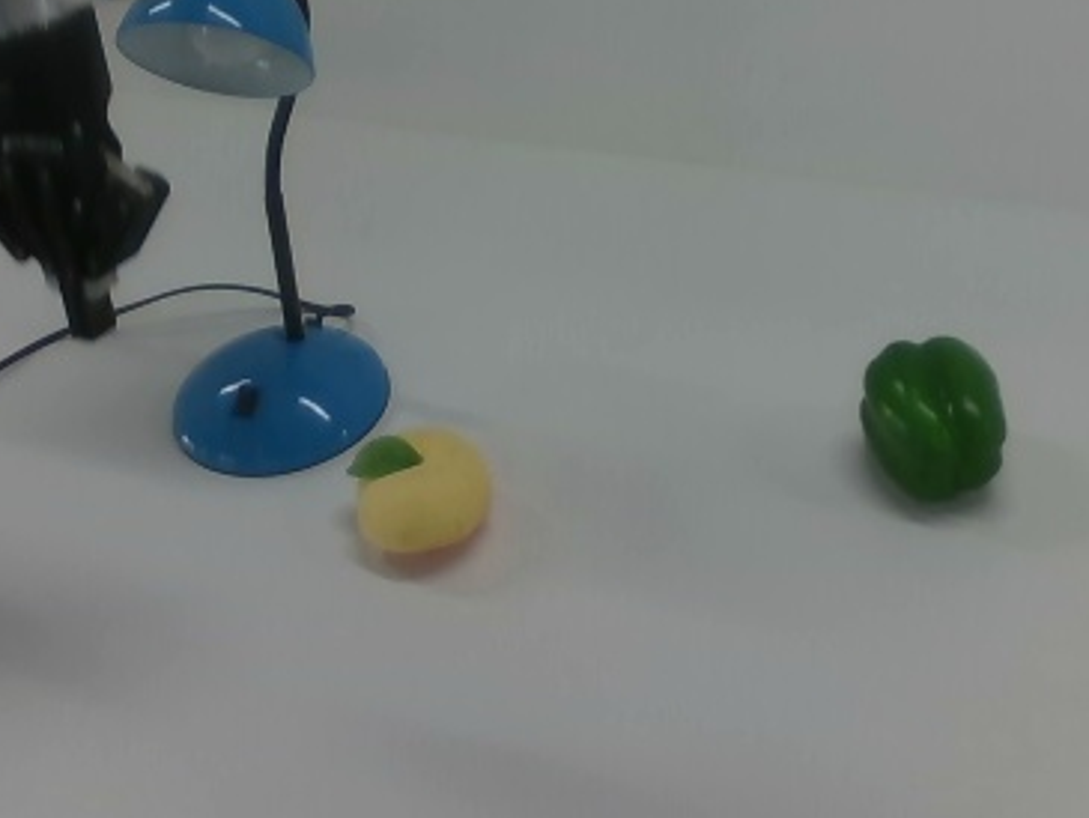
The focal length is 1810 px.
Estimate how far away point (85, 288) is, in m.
0.92
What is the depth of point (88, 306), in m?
0.93
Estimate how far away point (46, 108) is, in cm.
85.5
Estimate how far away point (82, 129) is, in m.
0.87
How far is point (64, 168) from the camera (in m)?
0.88
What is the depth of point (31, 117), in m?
0.85
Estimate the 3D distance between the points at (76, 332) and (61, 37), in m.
0.17
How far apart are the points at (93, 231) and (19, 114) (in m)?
0.08
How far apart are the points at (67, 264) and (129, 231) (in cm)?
5.2
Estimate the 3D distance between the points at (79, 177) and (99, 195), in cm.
1.7
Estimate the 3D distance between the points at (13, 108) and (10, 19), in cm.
4.6
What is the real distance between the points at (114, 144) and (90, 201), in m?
0.03
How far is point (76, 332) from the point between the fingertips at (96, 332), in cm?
1.3
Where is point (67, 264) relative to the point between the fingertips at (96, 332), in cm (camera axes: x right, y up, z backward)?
-0.8, 3.7, 3.2
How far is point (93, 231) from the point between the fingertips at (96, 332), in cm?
6.3
